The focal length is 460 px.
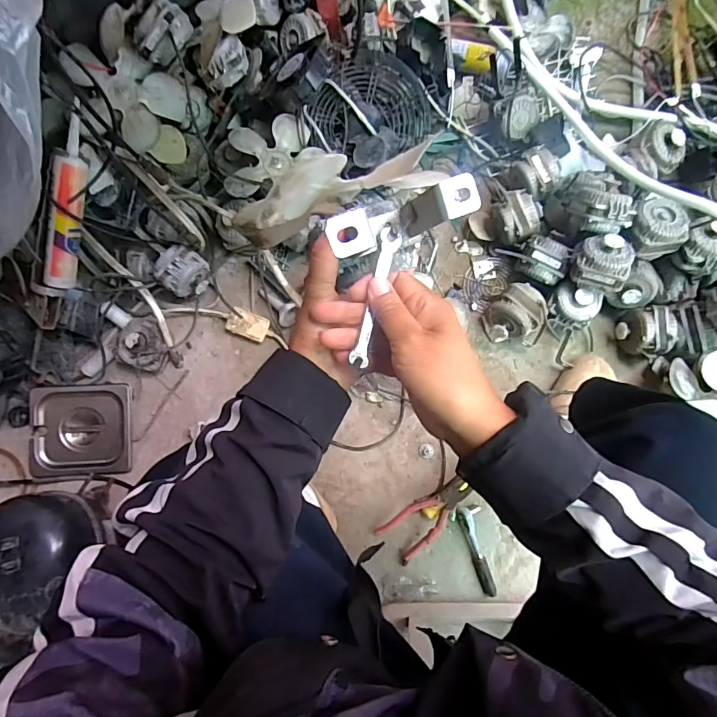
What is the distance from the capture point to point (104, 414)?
812 mm

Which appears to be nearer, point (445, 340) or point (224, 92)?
point (445, 340)

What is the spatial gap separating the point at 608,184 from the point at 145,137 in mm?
761

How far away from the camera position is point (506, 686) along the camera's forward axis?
0.218 meters

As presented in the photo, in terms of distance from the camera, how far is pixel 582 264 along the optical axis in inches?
29.27

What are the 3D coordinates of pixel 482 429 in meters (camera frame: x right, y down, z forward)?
(0.078, 0.045, 0.290)

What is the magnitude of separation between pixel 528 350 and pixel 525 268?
0.151 meters

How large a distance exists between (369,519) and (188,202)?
2.116ft

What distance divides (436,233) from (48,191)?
0.654 meters

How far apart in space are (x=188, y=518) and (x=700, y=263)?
826 millimetres

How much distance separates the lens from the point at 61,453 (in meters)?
0.806

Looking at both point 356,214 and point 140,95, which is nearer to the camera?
point 356,214

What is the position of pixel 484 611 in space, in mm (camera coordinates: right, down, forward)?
(200, 401, 731)

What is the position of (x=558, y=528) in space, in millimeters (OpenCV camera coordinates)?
(125, 106, 288)

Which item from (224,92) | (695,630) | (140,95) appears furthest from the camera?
(224,92)

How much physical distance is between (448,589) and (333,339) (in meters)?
0.619

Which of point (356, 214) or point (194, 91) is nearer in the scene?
point (356, 214)

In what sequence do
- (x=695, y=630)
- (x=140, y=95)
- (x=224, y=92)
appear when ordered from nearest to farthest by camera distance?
(x=695, y=630) → (x=140, y=95) → (x=224, y=92)

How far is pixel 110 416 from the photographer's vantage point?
0.814 metres

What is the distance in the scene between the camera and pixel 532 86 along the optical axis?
0.819 metres

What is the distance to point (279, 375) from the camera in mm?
346

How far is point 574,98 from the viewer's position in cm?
88.6

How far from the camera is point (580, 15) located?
95.9 cm
